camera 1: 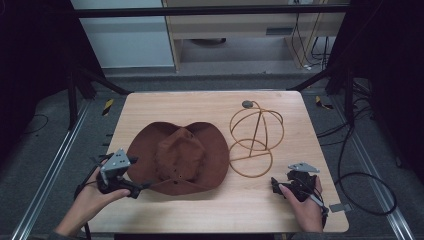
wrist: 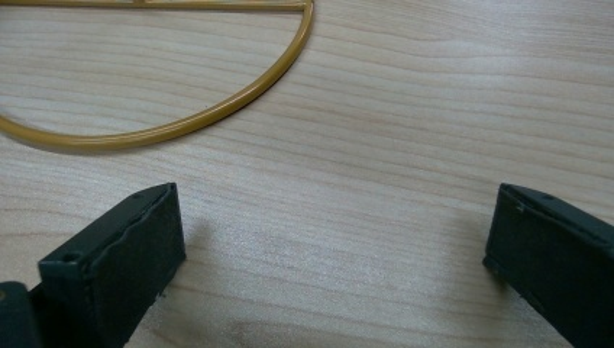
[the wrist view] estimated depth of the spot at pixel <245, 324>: 9.7 cm.
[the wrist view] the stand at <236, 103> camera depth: 13.3 cm.
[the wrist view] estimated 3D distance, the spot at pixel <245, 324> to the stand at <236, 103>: 8.5 cm.
